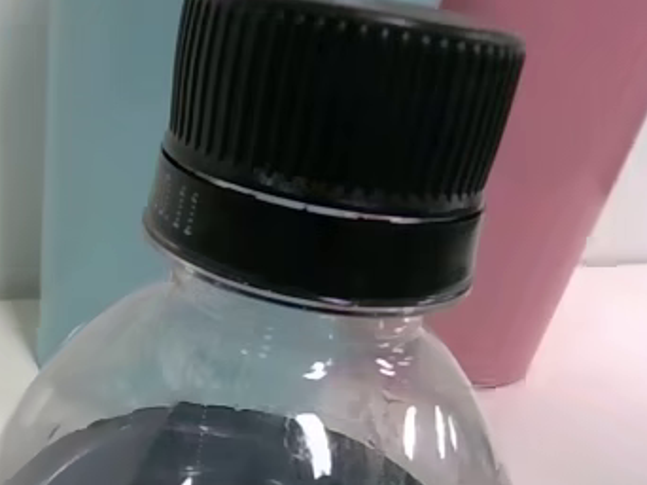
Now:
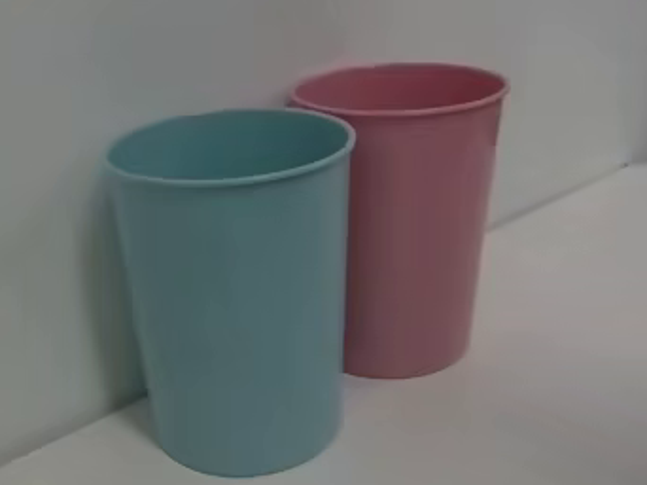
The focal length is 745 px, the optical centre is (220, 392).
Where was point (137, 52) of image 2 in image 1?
out of view
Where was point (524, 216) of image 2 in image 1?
[629, 266]
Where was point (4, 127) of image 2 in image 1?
out of view
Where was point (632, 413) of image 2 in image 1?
out of view
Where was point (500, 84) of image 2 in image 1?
out of view
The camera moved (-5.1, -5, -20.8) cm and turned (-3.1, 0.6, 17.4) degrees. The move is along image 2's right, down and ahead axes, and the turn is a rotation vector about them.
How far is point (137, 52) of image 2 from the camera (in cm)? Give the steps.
In image 1: out of view, so can't triangulate
Depth by eye ≈ 51.4 cm
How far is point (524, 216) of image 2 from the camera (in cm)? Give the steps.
In image 1: (629, 266)
Lens distortion: small
Without the rotation = (629, 266) rotated by (3.1, -0.6, -17.4) degrees = (562, 108)
Parallax in y = 108 - 216 = -108 px
Pixels from centre = 108 - 392 = -284 px
Depth = (focal length · move down - pixels from centre · move ahead) / parallax = (745 · (-5) - (-284) · (-20.8)) / (-108) = (-3725 - 5907.2) / (-108) = -9632.2 / (-108) = 89.2 cm
